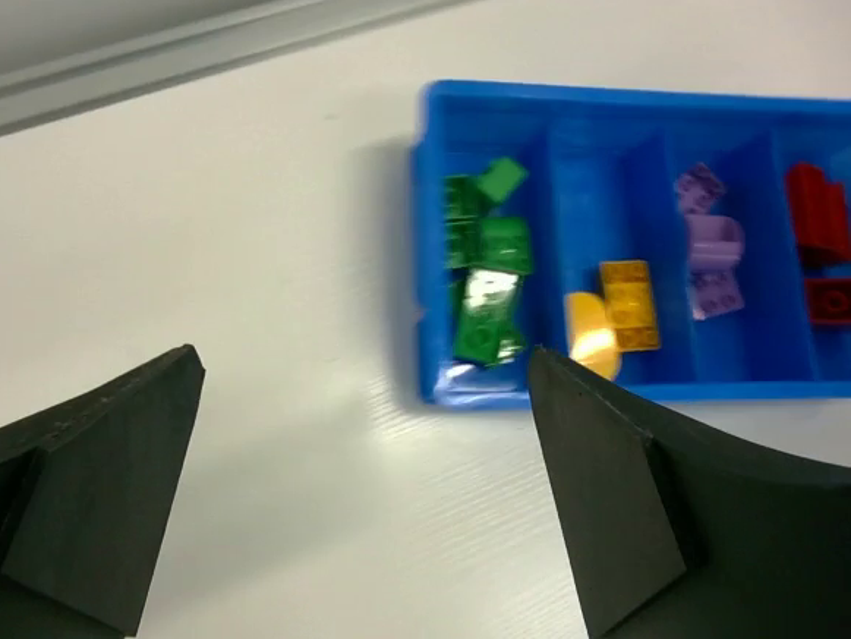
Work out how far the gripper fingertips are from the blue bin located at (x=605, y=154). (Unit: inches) Looks like 14.0 inches.
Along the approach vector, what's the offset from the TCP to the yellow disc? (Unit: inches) 5.1 inches or so.
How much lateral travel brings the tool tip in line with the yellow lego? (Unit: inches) 6.9 inches to the right, more or less.
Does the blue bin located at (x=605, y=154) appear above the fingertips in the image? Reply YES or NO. YES.
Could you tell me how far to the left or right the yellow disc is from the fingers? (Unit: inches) Should be 5.5 inches to the right.
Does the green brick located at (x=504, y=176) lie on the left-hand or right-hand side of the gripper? Right, that's it.
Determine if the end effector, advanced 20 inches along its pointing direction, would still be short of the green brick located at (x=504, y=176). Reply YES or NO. NO.
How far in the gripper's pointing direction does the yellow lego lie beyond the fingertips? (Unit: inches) About 6.9 inches.
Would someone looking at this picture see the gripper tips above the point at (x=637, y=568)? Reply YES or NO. YES.
